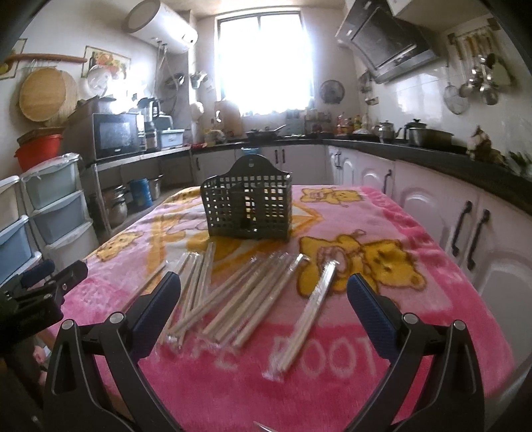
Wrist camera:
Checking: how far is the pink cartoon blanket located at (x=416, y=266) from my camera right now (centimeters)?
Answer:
Maybe 26.5 cm.
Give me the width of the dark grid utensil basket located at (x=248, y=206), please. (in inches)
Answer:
7.2 in, roughly.
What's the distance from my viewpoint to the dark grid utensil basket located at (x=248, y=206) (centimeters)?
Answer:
39.5 cm from the camera.
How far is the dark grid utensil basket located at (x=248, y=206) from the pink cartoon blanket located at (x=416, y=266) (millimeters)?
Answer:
Roughly 329 mm in a straight line.
